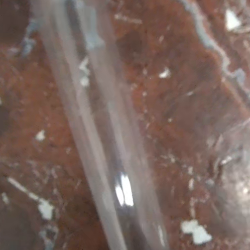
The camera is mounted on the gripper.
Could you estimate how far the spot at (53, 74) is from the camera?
Depth: 8.5 centimeters.
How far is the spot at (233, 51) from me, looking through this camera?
The depth is 8.1 centimeters.
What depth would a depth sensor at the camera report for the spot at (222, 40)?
8.1 centimeters from the camera.
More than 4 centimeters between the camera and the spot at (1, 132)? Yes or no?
yes
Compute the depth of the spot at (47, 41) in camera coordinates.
Around 8.4 centimeters.
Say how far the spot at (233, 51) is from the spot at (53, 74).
I get 4.5 centimeters.
